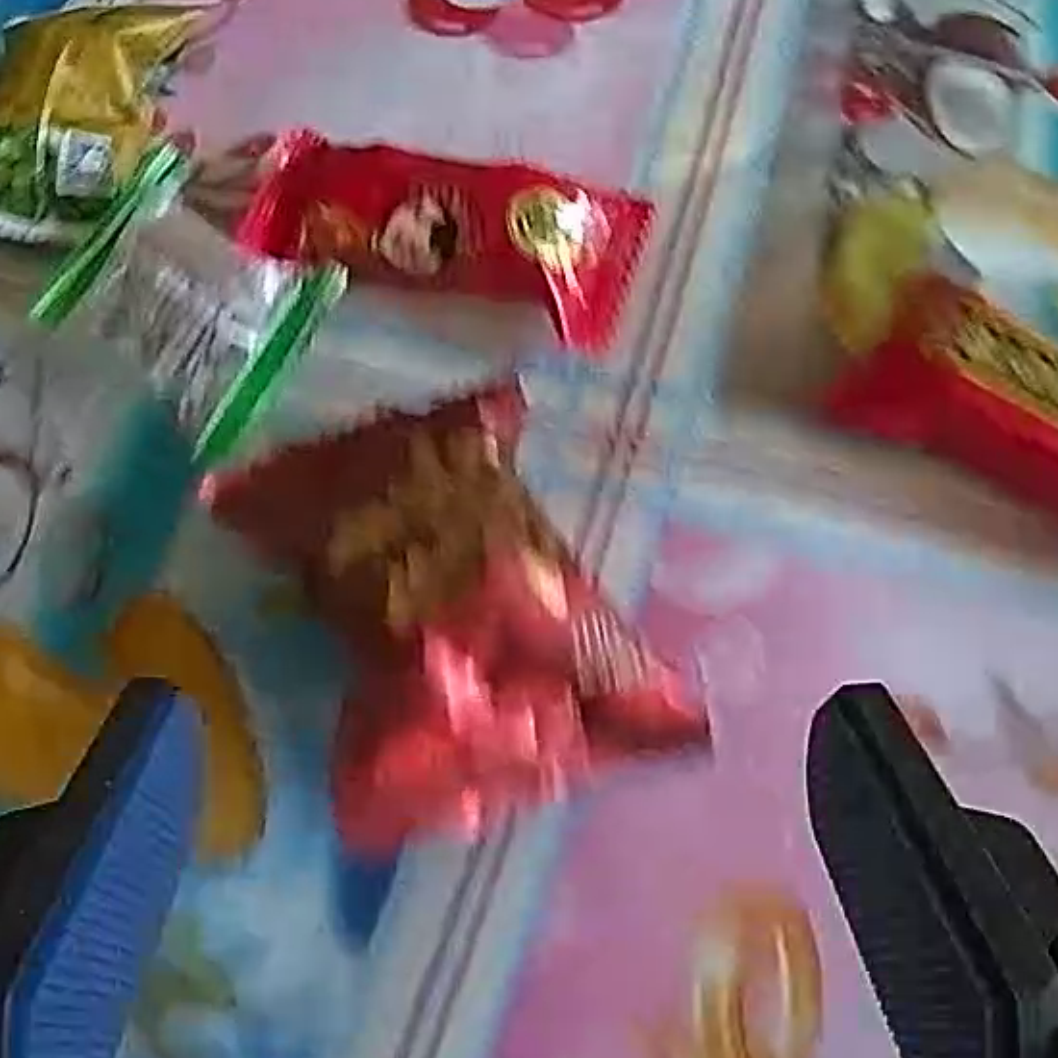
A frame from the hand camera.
**Question:** Which way do you tap the green snack packets seen at (0, 108), left or right in this view, to close the gap between it and the red biscuit wrapper?
**Answer:** right

**Question:** If the green snack packets seen at (0, 108) got shoved away from the red biscuit wrapper, would it move to the right from the camera's view?
**Answer:** no

